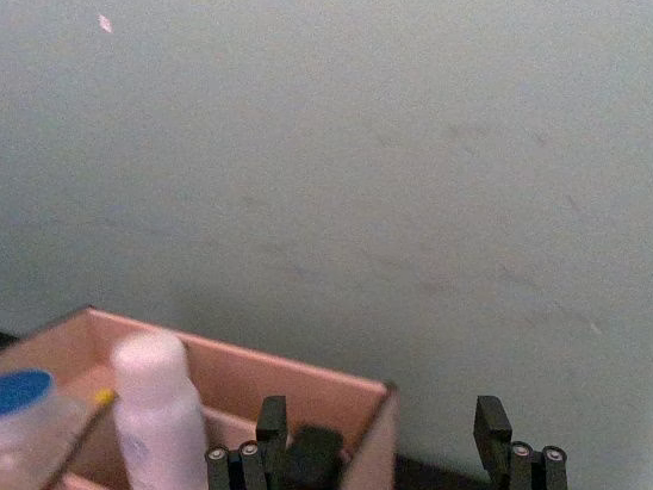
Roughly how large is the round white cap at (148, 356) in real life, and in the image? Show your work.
Physical span ≈ 3.5 cm
Opposite edges: (145, 333), (154, 399)
Span in pixels = √((154 - 145)² + (399 - 333)²) = 67 px
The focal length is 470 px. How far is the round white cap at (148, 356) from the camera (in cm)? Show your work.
Depth = focal length · physical span / span in pixels = 470 · 3.5 / 67 = 24.6 cm
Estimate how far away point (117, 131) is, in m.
0.428
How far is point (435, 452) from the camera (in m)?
0.426
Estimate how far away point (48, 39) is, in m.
0.418
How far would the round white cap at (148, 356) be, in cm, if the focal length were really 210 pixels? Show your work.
Depth = focal length · physical span / span in pixels = 210 · 3.5 / 67 = 11.0 cm
